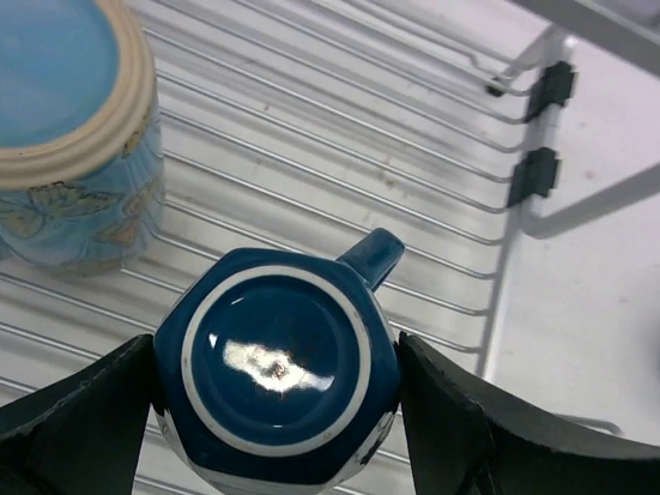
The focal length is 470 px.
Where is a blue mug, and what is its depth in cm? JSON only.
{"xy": [277, 362], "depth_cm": 11.5}
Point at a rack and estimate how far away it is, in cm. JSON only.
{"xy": [322, 122], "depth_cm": 33.8}
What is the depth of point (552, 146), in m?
0.271
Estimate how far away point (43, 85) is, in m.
0.137
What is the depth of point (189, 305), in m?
0.119
